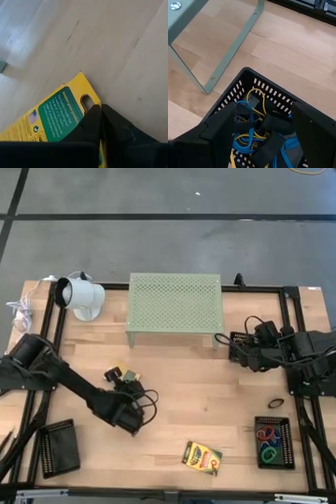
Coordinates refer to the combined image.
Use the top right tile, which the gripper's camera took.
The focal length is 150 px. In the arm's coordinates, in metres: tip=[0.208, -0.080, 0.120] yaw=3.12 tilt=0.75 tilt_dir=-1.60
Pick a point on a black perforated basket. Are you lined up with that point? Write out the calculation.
Black perforated basket: pixel (257, 88)
Going straight down, the gripper lands at: (258, 127)
Error right in the picture ≈ -0.001 m
Error up in the picture ≈ 0.057 m
Picture right, in the arm's axes = (cos(yaw), sin(yaw)) = (cos(3.12), sin(3.12)) = (-1.000, 0.022)
Picture up, in the arm's axes = (-sin(yaw), cos(yaw)) = (-0.022, -1.000)
Move = error right * picture right + error up * picture up = -0.001 * (-1.000, 0.022) + 0.057 * (-0.022, -1.000) = (0.000, -0.057) m
Goal = tip + move = (0.208, -0.080) + (0.000, -0.057) = (0.208, -0.137) m
Distance to move = sqrt(0.000^2 + (-0.057)^2) = 0.057 m
Lined up (within 0.02 m)? 0.057 >= 0.02, so no
